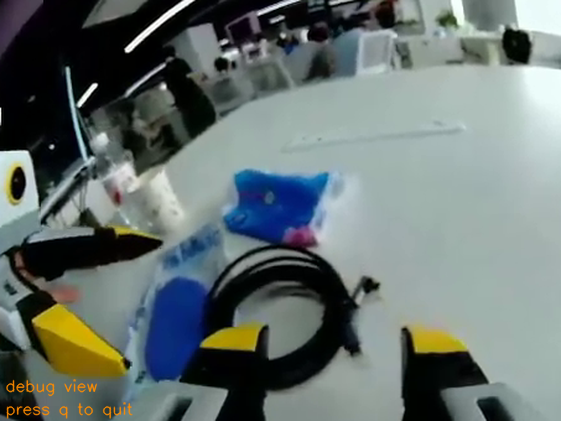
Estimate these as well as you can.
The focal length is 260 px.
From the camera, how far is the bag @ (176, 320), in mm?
That's 206 millimetres.
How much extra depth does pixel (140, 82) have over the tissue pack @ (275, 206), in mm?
Just about 4008 millimetres.
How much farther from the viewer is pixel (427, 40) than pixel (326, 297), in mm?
Roughly 1896 millimetres farther from the camera.
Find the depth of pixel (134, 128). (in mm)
About 3614 millimetres from the camera.
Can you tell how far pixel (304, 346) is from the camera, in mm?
The depth is 150 millimetres.
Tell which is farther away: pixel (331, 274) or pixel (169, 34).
It's pixel (169, 34).
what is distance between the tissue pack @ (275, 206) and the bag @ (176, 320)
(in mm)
It's about 157 millimetres.
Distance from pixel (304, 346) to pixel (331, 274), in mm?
It comes to 57 millimetres.
